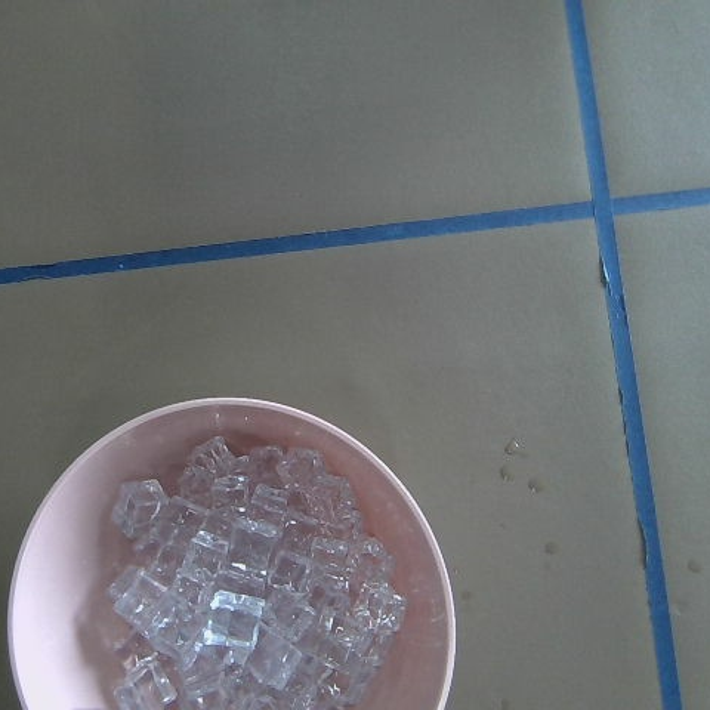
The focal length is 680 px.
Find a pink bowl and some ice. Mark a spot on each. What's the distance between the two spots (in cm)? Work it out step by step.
Pink bowl: pixel (62, 620), depth ≈ 35.4 cm
Ice: pixel (141, 502), depth ≈ 37.1 cm
Difference in the image plane ≈ 6.9 cm
Depth difference = 37.1 - 35.4 = 1.7 cm
Total distance = √(difference in the image plane² + depth difference²) = √(6.9² + 1.7²) = 7.1 cm
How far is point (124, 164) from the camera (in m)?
0.433
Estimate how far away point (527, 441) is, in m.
0.396
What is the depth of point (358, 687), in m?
0.350
